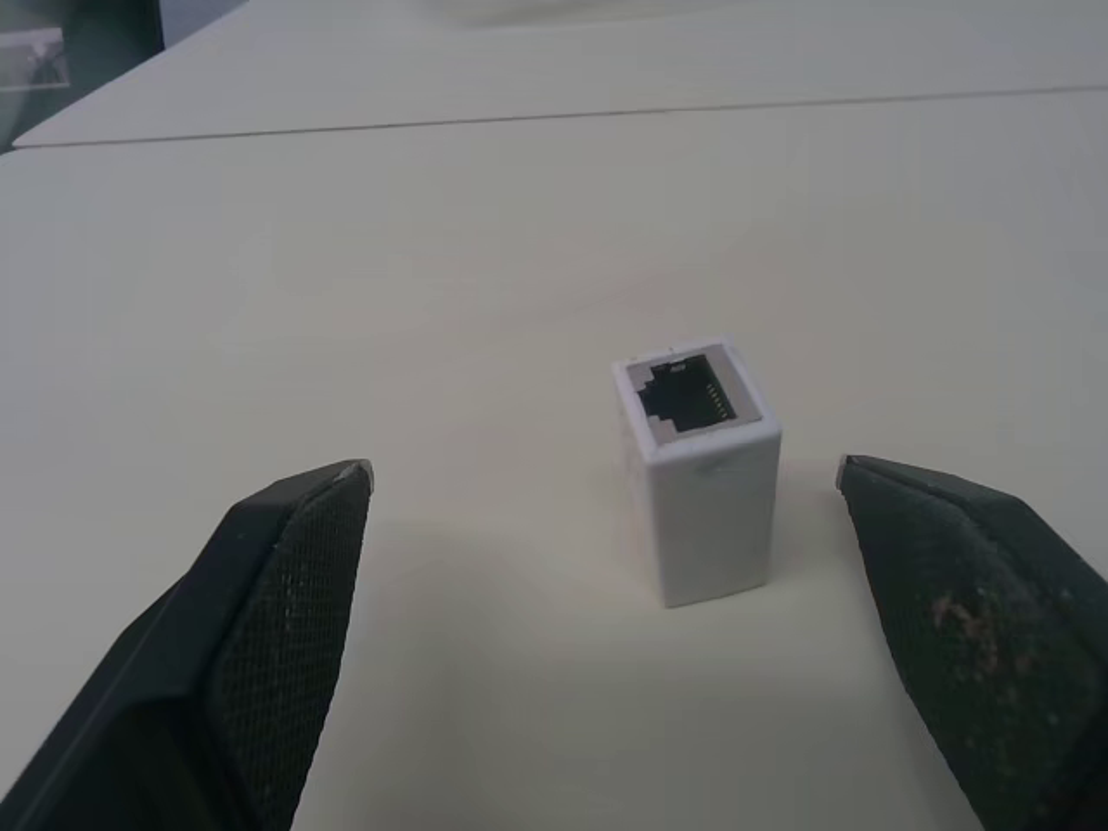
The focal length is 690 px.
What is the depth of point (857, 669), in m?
0.096
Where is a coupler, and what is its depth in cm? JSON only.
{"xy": [698, 473], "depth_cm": 9.2}
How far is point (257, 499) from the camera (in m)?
0.077
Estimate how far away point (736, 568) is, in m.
0.104
